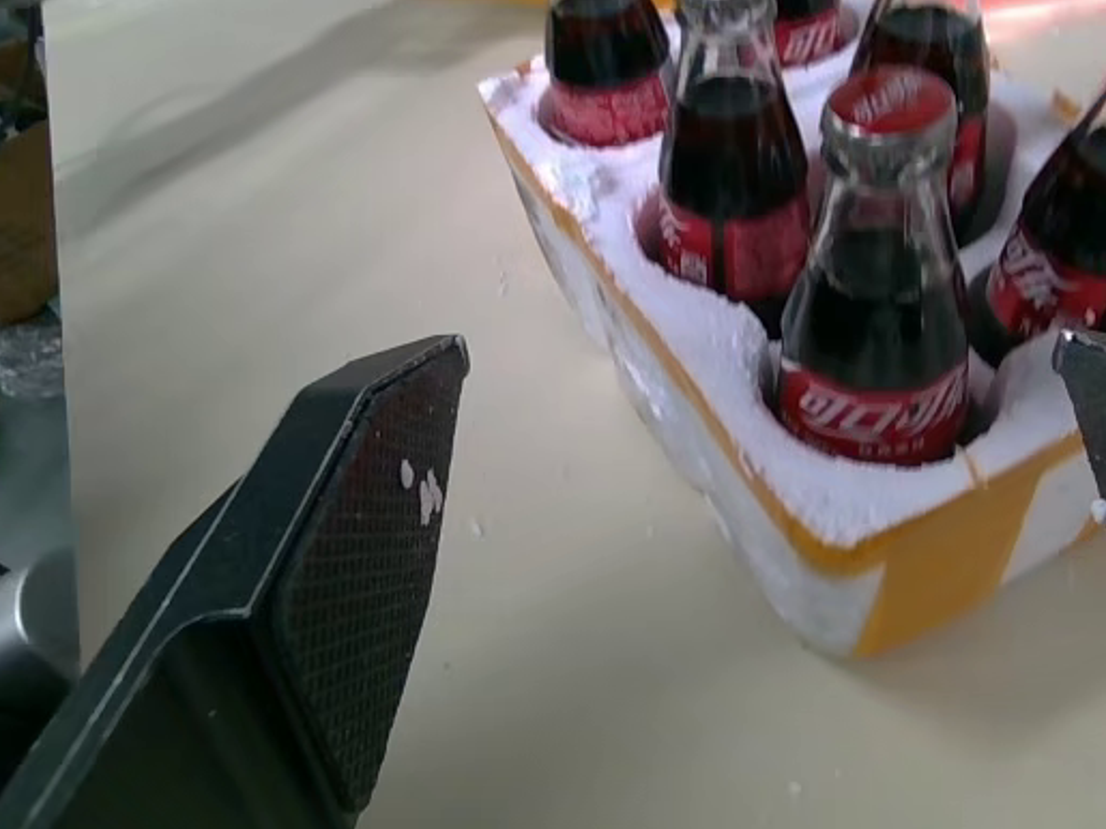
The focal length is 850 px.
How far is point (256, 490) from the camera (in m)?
0.066
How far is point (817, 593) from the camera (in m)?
0.227
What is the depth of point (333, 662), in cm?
6.4
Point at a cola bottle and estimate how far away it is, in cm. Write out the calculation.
Location: (872, 344)
Endpoints: (806, 266), (958, 266)
Span in the image = 958 - 806 = 152 px
Actual span ≈ 3.5 cm
Depth = focal length × actual span / span in the image = 850 × 3.5 / 152 = 19.6 cm
